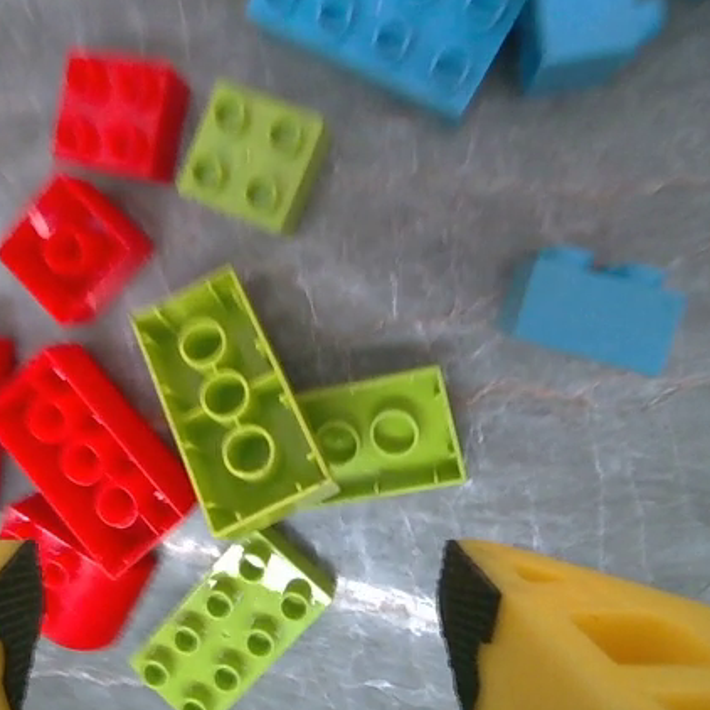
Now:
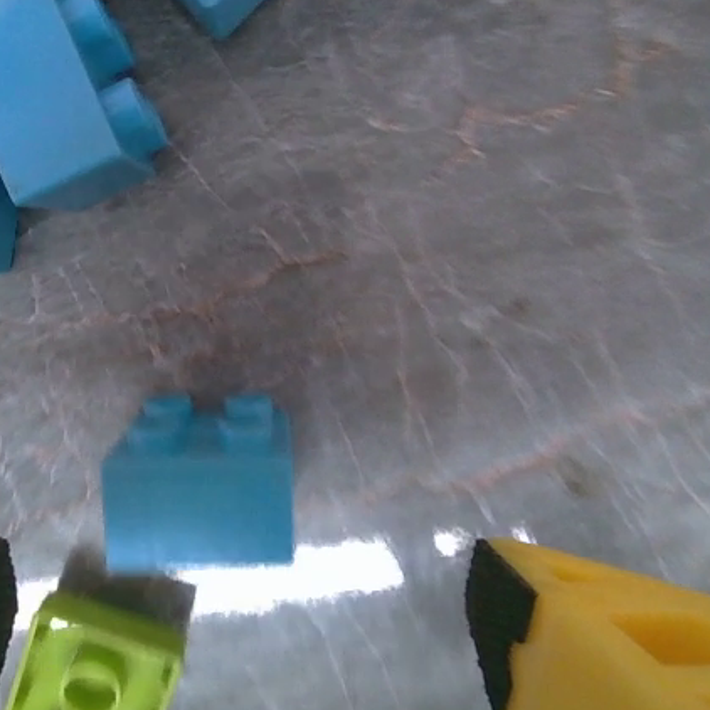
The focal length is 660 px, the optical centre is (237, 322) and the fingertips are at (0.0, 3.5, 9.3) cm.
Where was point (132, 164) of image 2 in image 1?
[619, 62]
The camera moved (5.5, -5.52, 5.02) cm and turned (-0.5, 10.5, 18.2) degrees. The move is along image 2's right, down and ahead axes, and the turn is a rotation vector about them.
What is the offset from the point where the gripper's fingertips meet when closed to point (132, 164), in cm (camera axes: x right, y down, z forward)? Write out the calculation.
Same point in image 1: (619, 62)
Lens distortion: small
With the camera's turn undone = (619, 62) rotated by (0.5, -10.5, -18.2) degrees = (383, -7)
Parallax in x = 383 − 132 = 251 px
Pixels from centre = 383 − 237 = 146 px
Depth = (focal length × move right − pixels from centre × move ahead) ÷ parallax = (660 × 5.5 − 146 × 5.02) ÷ 251 = (3630 − 732.92) ÷ 251 = 2897.08 ÷ 251 = 11.5 cm
Right of the camera = (x − centre x) × depth ÷ focal length = (132 − 237) × 11.5 ÷ 660 = -1.8 cm
Down from the camera = (y − centre y) × depth ÷ focal length = (164 − 322) × 11.5 ÷ 660 = -2.8 cm
From the fingertips = (right, down, depth) − fingertips = (-1.8, -2.8, 11.5) − (0.0, 3.5, 9.3) = (-1.8, -6.3, 2.2) cm
Between the fingers? no
